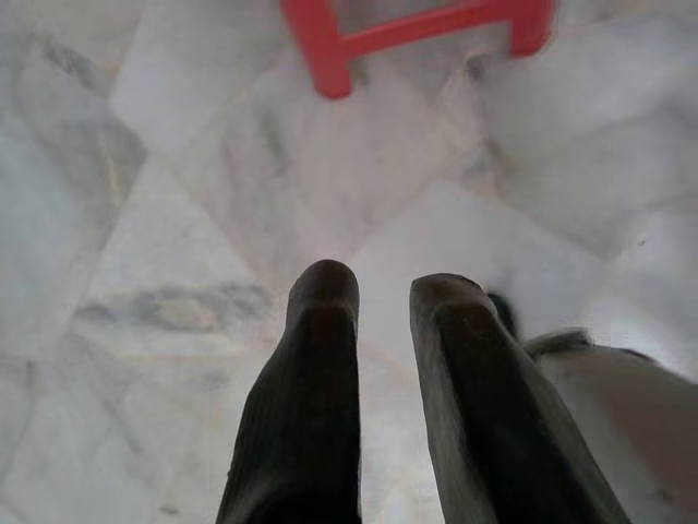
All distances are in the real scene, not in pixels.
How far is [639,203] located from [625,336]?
0.18 meters

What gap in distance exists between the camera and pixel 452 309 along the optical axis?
0.07m

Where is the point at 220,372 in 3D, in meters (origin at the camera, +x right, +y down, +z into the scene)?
(-0.214, 0.181, 0.728)

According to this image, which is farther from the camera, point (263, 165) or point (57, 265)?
point (57, 265)

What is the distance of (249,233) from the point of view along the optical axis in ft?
2.30

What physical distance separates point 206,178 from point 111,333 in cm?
32.7

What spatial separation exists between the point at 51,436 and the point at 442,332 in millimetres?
1005

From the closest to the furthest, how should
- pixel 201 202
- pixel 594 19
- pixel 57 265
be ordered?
1. pixel 594 19
2. pixel 201 202
3. pixel 57 265

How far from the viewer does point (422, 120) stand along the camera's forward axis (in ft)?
2.08

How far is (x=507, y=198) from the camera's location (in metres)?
0.61

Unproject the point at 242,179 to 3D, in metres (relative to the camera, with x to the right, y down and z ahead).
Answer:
(-0.172, -0.130, 0.702)

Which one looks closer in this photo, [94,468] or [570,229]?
[570,229]

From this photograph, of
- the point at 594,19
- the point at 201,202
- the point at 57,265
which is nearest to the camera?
the point at 594,19

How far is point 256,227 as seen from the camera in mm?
699

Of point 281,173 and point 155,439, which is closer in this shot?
point 281,173

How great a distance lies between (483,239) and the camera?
62.1 centimetres

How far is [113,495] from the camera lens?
2.642 ft

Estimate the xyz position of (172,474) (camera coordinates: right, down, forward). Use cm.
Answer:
(-31.0, 36.9, 76.9)

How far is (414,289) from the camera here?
0.09m

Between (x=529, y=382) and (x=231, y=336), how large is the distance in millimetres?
701

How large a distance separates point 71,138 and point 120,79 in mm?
143

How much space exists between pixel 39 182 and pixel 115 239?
20.7 centimetres

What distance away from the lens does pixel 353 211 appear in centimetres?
66.2
